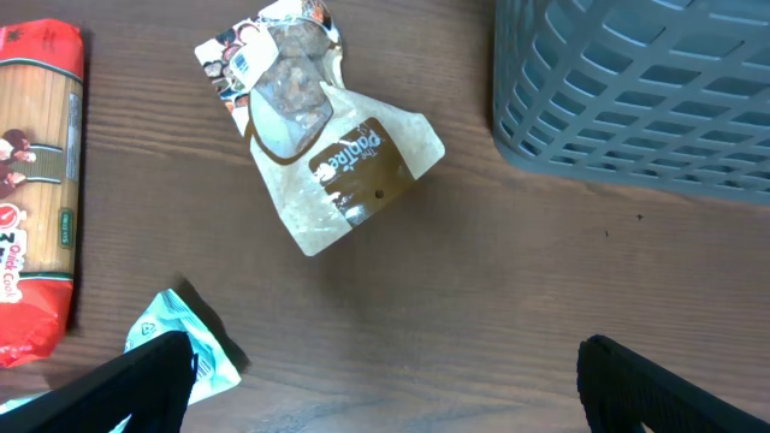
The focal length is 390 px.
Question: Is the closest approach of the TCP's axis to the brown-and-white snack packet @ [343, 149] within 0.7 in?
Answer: no

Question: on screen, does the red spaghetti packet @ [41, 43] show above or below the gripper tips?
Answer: above

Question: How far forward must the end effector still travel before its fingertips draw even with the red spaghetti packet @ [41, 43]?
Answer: about 28.9 cm

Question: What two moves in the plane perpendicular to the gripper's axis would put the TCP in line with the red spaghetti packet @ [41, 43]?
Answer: 29.5 cm to the left, then 5.9 cm up

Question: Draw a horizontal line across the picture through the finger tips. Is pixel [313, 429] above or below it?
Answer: below

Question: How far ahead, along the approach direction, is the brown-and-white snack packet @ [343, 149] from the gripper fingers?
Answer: about 23.6 cm

